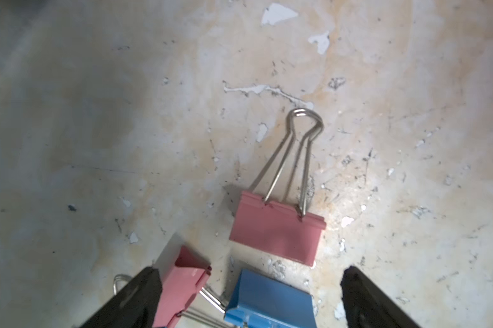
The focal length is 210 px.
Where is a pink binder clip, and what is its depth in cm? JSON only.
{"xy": [275, 228], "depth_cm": 12.1}
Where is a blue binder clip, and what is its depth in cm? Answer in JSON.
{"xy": [267, 306], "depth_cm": 12.6}
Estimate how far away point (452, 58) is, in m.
0.120
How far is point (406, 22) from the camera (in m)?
0.119
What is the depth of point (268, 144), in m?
0.132
